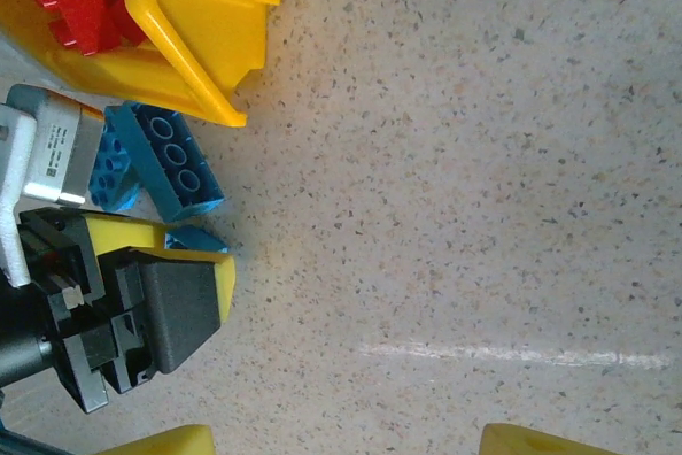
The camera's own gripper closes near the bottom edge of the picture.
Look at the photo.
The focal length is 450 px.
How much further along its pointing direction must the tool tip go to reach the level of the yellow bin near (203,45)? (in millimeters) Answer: Approximately 131 millimeters.
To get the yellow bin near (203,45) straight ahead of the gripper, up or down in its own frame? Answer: Go up.
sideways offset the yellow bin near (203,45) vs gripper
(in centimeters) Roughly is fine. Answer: 6 centimeters left, roughly.
